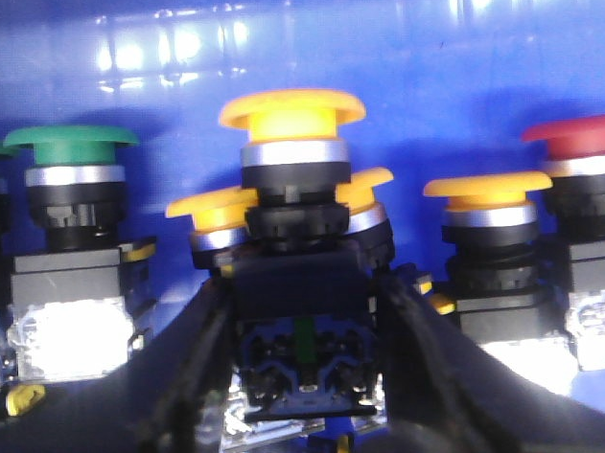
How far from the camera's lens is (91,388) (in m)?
0.070

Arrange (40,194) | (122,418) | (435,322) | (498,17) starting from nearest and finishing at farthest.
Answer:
(122,418) < (435,322) < (40,194) < (498,17)

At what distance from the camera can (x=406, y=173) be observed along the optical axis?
0.569 feet

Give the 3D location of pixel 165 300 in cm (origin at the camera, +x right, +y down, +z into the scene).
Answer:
(-5.0, 2.7, 17.2)

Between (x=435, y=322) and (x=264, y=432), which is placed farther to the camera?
(x=264, y=432)

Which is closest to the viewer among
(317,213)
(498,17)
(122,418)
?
(122,418)

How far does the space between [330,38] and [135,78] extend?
0.074m

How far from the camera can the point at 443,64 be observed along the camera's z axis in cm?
17.3

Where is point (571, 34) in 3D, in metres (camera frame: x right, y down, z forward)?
(0.099, -0.071, 0.171)

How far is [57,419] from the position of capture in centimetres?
6.2

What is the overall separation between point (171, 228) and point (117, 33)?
0.248ft

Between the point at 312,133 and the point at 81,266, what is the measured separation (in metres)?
0.083

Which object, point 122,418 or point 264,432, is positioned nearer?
point 122,418

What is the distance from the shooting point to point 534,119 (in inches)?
6.78

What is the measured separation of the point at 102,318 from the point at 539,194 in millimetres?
153

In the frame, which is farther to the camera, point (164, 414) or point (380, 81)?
point (380, 81)

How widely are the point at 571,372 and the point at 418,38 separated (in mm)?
125

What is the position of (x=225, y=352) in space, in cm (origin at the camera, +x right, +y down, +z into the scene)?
(-1.7, 2.8, 10.7)

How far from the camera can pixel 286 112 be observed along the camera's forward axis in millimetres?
116

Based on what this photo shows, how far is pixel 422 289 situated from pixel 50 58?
156 mm

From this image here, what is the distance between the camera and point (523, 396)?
6.6cm

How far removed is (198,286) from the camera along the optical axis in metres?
0.173

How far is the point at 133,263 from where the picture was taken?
0.154 m
